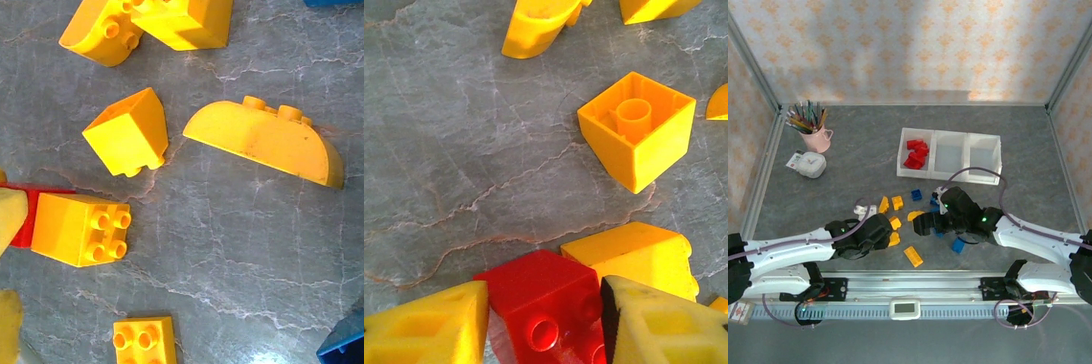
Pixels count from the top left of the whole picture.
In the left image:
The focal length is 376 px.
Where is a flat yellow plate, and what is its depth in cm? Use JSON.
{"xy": [146, 358], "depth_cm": 18.4}
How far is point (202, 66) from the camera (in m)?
0.196
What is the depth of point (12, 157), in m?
0.267
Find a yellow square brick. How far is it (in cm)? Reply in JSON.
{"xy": [81, 230], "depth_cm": 18.3}
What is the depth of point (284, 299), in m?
0.163
